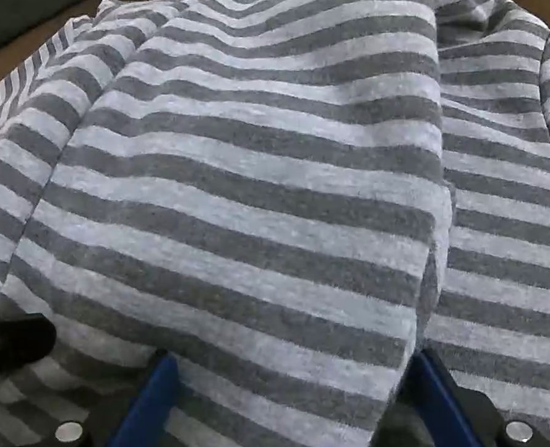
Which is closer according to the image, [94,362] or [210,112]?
[94,362]

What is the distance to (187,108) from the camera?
13.5 centimetres

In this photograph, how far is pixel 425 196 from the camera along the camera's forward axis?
10.0cm

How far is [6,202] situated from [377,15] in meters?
0.159

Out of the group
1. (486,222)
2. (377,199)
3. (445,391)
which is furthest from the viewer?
(486,222)

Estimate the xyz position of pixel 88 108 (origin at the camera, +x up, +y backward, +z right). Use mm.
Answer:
(51, -148, -81)

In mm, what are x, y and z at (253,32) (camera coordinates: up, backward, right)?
(86, -156, -10)

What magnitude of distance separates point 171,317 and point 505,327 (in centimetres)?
10.4

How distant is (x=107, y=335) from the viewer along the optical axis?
0.107 meters

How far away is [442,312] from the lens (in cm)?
11.1

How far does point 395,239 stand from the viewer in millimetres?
100

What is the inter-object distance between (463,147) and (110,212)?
139 mm

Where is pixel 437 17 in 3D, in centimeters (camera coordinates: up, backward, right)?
(11.5, -17.3, 8.6)

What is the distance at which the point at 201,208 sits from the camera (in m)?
0.114

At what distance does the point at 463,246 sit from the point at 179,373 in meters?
0.102

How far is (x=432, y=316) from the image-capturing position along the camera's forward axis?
0.364 ft

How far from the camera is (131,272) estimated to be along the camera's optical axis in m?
0.109

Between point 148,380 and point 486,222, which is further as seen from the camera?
point 486,222

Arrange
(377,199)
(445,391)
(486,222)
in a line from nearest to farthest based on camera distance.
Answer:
1. (445,391)
2. (377,199)
3. (486,222)

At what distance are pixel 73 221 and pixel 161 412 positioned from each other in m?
0.075

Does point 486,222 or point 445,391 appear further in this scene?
point 486,222

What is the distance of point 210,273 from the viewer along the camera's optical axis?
105 millimetres

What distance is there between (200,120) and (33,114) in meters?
0.079
